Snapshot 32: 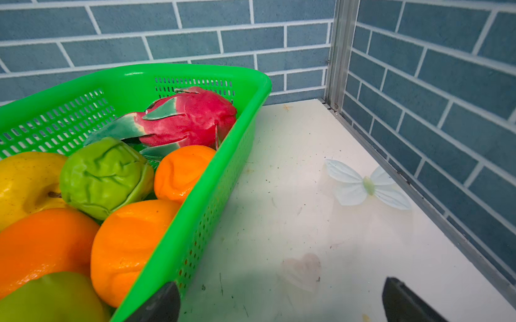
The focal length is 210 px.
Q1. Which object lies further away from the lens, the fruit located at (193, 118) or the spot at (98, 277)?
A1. The fruit located at (193, 118).

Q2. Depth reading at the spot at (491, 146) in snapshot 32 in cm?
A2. Approximately 21.0 centimetres.

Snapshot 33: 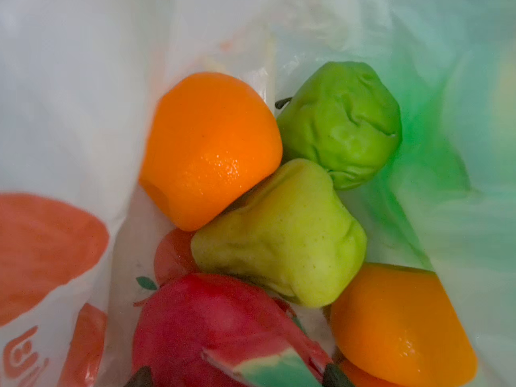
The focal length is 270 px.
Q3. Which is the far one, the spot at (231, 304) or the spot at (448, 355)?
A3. The spot at (448, 355).

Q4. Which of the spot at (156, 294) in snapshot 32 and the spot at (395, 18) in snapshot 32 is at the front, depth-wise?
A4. The spot at (156, 294) in snapshot 32.

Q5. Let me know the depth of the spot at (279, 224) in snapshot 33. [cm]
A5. Approximately 11.5 centimetres.

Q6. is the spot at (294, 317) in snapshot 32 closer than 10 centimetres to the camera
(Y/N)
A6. N.

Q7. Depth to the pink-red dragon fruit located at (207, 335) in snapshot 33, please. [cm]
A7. Approximately 8.3 centimetres.

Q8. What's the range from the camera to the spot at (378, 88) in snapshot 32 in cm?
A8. Approximately 37.4 centimetres.

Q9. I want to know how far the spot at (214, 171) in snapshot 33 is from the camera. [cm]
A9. Approximately 11.1 centimetres.

